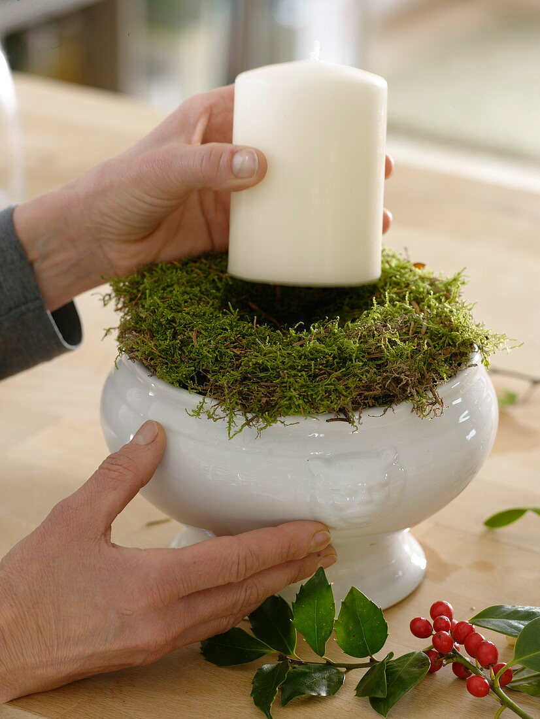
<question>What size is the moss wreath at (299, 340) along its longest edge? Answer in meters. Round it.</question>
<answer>close to 0.21 meters</answer>
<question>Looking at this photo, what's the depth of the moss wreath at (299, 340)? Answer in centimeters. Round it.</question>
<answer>Roughly 67 centimeters.</answer>
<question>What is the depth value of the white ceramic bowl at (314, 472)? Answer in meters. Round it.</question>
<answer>0.65 meters from the camera.</answer>
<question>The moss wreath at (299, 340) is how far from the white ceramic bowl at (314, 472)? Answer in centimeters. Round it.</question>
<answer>Approximately 7 centimeters.</answer>
